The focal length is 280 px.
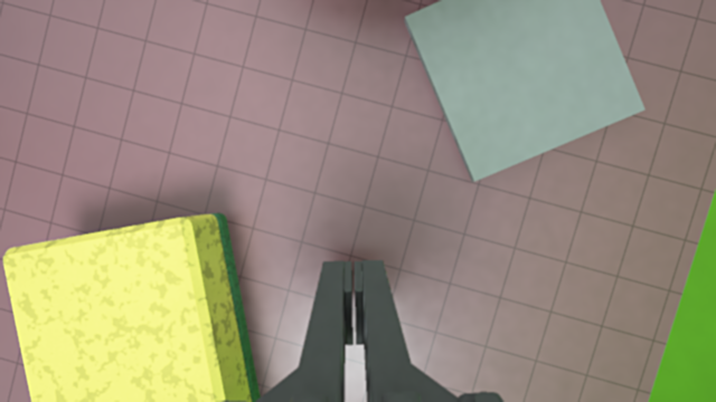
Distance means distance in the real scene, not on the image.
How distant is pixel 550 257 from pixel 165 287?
13.2 centimetres

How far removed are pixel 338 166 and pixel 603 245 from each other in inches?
4.05

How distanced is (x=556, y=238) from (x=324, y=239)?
0.087 meters

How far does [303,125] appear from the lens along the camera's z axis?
0.107 metres

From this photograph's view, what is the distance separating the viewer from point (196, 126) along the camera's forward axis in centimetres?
10.8

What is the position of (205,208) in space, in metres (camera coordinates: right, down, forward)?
(-0.059, 0.003, 0.109)

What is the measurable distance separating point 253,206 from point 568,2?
136 millimetres

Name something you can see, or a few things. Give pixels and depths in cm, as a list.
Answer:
- tile (521, 75): 10.1 cm
- sponge (133, 315): 8.5 cm

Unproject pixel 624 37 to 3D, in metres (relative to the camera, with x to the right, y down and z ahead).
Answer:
(0.097, -0.060, 0.103)

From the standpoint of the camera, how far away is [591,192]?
4.11 inches

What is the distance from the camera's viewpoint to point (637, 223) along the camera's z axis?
0.104 m

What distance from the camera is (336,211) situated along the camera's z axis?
10.7 centimetres

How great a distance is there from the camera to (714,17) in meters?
0.101

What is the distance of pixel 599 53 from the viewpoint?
0.329 feet

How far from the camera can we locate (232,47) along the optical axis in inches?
4.21
